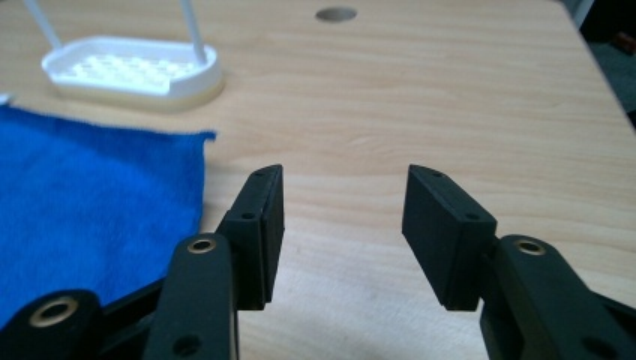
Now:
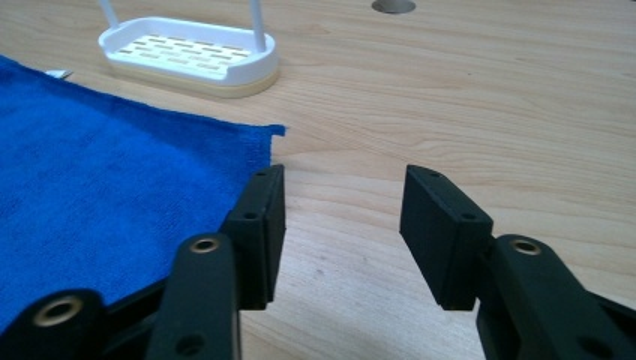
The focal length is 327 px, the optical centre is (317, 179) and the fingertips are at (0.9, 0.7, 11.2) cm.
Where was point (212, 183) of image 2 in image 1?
[155, 192]
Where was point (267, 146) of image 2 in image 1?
[200, 152]
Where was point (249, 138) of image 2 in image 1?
[183, 146]
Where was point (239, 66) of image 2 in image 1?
[181, 80]
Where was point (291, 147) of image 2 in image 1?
[233, 153]
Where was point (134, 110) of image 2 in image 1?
[77, 129]
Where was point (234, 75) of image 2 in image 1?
[177, 89]
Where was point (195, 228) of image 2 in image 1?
[138, 237]
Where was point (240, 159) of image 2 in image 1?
[178, 167]
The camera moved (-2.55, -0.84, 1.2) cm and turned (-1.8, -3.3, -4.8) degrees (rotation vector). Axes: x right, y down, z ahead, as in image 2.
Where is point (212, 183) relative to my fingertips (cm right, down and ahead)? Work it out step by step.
In image 1: (155, 192)
Lens distortion: small
With the camera's turn undone = (155, 192) rotated by (1.8, 3.3, 4.8) degrees = (178, 169)
Shift in x = 178 − 212 = -34 px
Pixels from centre = 178 − 317 = -139 px
Depth = (focal length × move right − pixels from centre × move ahead) / shift = (327 × (-2.55) − (-139) × 1.2) / (-34) = (-833.85 − (-166.8)) / (-34) = -667.05 / (-34) = 19.6 cm
Right of the camera = (x − centre x) × depth / focal length = (212 − 317) × 19.6 / 327 = -6.3 cm
Down from the camera = (y − centre y) × depth / focal length = (183 − 179) × 19.6 / 327 = 0.2 cm
Offset = (right, down, depth) − fingertips = (-6.3, 0.2, 19.6) − (0.9, 0.7, 11.2) = (-7.2, -0.5, 8.4) cm
Is that point where the fingertips would close? no
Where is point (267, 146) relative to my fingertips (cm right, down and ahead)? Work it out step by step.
In image 1: (200, 152)
Lens distortion: small
With the camera's turn undone = (200, 152) rotated by (1.8, 3.3, 4.8) degrees = (223, 133)
Shift in x = 223 − 267 = -44 px
Pixels from centre = 223 − 317 = -94 px
Depth = (focal length × move right − pixels from centre × move ahead) / shift = (327 × (-2.55) − (-94) × 1.2) / (-44) = (-833.85 − (-112.8)) / (-44) = -721.05 / (-44) = 16.4 cm
Right of the camera = (x − centre x) × depth / focal length = (267 − 317) × 16.4 / 327 = -2.5 cm
Down from the camera = (y − centre y) × depth / focal length = (146 − 179) × 16.4 / 327 = -1.7 cm
Offset = (right, down, depth) − fingertips = (-2.5, -1.7, 16.4) − (0.9, 0.7, 11.2) = (-3.4, -2.4, 5.2) cm
Is that point where the fingertips would close? no
